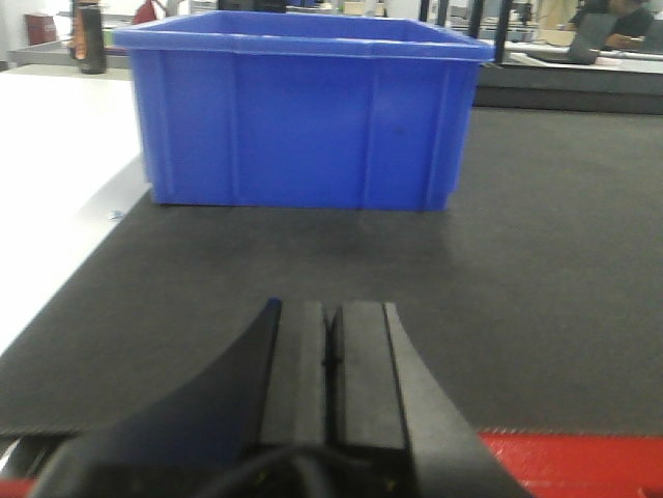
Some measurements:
camera to the white desk @ (52, 176) distance pls
A rough figure will do.
25 inches
Range to the blue bin @ (301, 115)? A rough figure will do.
19 inches
Check which of the surface at (623, 135) and the surface at (584, 284) is farther from the camera.
the surface at (623, 135)
